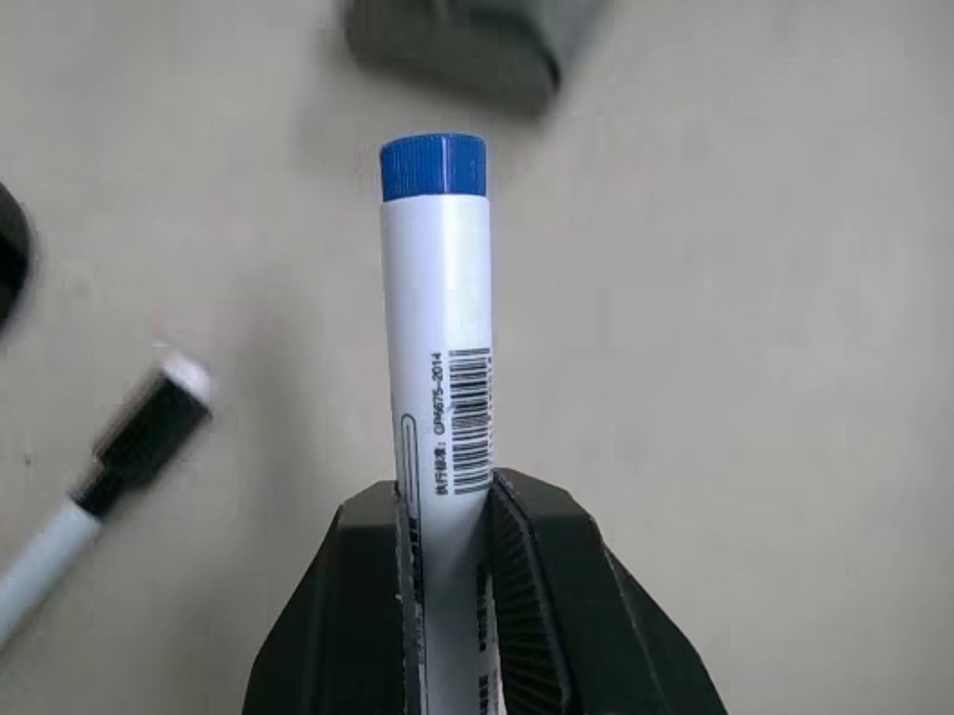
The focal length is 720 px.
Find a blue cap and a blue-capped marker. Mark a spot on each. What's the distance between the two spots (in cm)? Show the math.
Blue cap: pixel (438, 163), depth: about 8.5 cm
Blue-capped marker: pixel (438, 233), depth: about 8.6 cm
Difference in the image plane: about 0.8 cm
Depth difference = 8.6 - 8.5 = 0.1 cm
Distance = sqrt(difference in the image plane^2 + depth difference^2) = sqrt(0.8^2 + 0.1^2) = 0.8 cm
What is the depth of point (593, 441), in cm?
15.5
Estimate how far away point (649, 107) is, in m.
0.18
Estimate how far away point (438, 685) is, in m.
0.09
